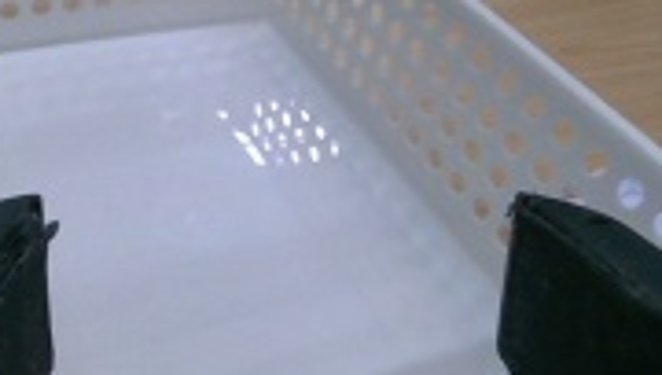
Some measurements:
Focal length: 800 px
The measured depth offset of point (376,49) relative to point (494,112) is 51 mm.
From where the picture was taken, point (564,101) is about 266 mm away.
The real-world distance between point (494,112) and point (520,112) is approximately 11 mm.
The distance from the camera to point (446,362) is 273 mm.
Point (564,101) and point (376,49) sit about 98 mm from each other.
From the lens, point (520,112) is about 282 mm away.
